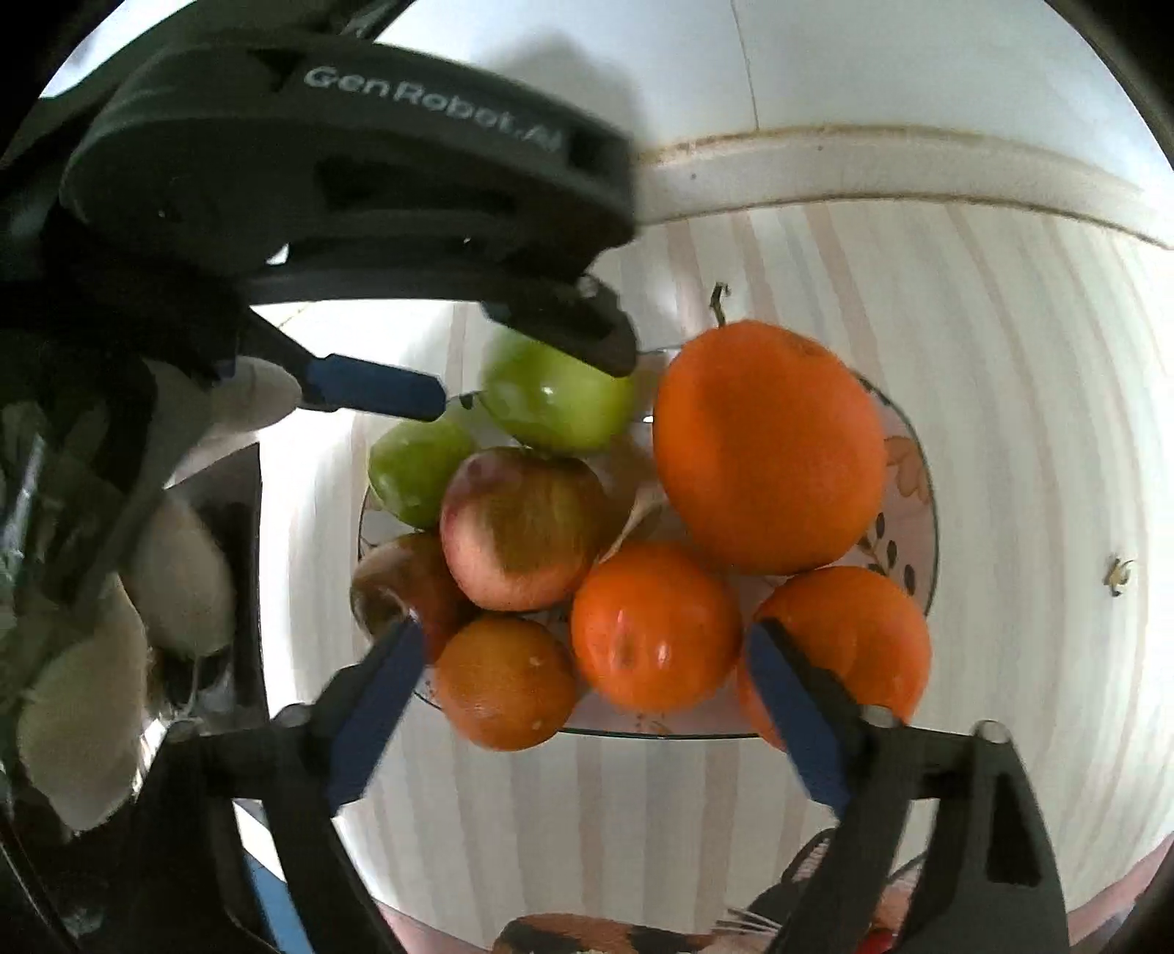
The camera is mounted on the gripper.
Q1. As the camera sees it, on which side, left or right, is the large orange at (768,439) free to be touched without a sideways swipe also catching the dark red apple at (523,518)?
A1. right

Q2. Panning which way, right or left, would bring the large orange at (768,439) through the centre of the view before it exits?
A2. right

